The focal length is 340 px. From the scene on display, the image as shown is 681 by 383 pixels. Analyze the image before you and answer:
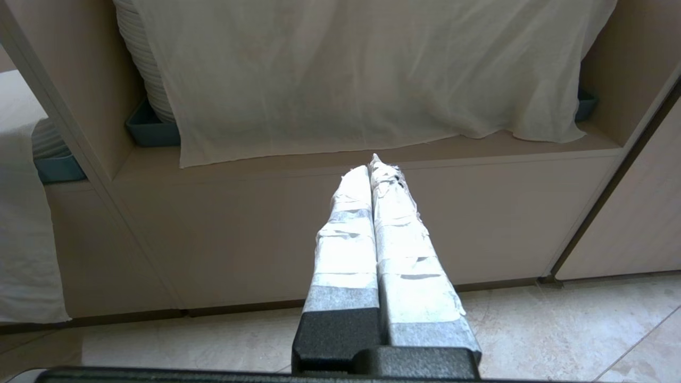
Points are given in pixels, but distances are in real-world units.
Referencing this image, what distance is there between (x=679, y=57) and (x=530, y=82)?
184 mm

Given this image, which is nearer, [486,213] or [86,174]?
[86,174]

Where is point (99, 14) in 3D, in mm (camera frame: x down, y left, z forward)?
(-272, 363, 507)

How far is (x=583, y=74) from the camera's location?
61.5 cm

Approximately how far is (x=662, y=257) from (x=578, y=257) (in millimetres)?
243

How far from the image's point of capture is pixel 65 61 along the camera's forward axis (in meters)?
0.439

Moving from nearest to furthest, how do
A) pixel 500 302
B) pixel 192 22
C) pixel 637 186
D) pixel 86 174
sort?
pixel 192 22 → pixel 86 174 → pixel 637 186 → pixel 500 302

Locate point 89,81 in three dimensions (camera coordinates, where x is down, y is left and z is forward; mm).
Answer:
(-161, 358, 480)

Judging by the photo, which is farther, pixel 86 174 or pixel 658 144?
pixel 658 144

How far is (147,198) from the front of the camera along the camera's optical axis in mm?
545

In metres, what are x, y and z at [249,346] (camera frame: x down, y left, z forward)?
(0.330, 0.201, 0.742)

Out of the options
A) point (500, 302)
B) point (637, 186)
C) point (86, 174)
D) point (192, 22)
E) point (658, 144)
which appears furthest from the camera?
point (500, 302)

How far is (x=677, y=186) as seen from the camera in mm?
626

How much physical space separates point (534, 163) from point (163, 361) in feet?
2.742

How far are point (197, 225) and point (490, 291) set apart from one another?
667 mm

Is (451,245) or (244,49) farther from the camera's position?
(451,245)

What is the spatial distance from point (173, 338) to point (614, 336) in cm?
98.3

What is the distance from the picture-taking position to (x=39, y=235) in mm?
540

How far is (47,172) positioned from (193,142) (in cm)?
20.9

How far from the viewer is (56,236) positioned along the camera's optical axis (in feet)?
1.896

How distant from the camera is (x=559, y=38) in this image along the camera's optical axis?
0.507 m

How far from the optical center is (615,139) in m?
0.571

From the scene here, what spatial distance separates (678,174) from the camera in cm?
60.4
